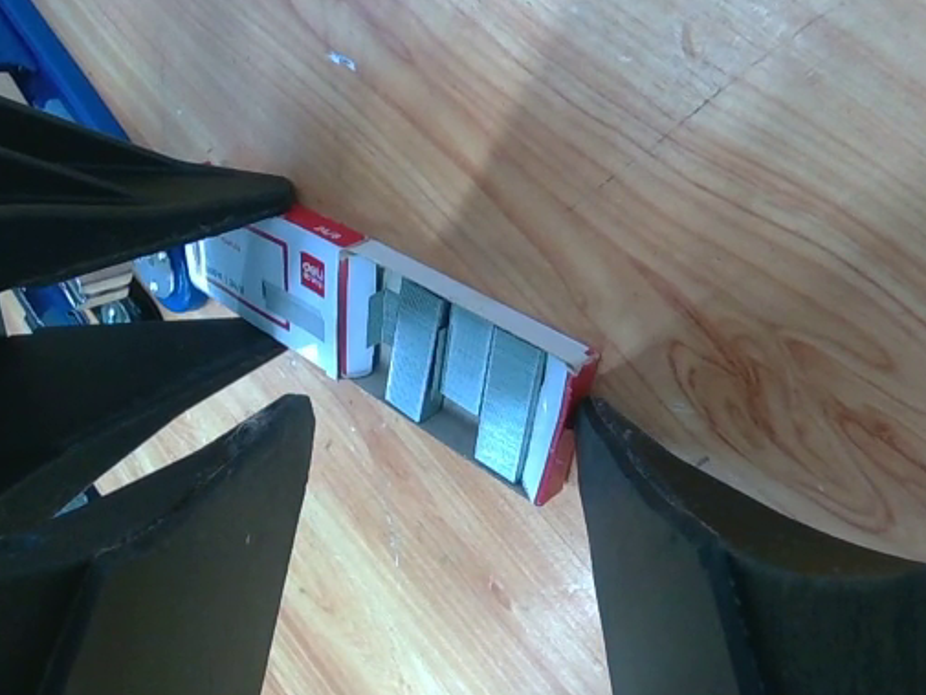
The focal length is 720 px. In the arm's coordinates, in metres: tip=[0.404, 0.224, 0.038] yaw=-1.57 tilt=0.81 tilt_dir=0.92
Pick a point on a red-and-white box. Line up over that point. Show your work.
Red-and-white box: pixel (297, 272)
Going straight down, the gripper lands at: (478, 393)
Offset right in the picture ≈ -0.059 m
Offset up in the picture ≈ 0.015 m
Picture right, in the arm's axes = (cos(yaw), sin(yaw)) = (cos(-1.57), sin(-1.57)) = (0.001, -1.000)
Picture up, in the arm's axes = (-sin(yaw), cos(yaw)) = (1.000, 0.001)
Move = offset right × picture right + offset up × picture up = -0.059 × (0.001, -1.000) + 0.015 × (1.000, 0.001) = (0.015, 0.059) m
New position = tip + move = (0.404, 0.224) + (0.015, 0.059) = (0.419, 0.283) m
Length of the move = √(0.015² + 0.059²) = 0.061 m
Lined up before moving (within 0.02 m)? 0.061 ≥ 0.02, so no
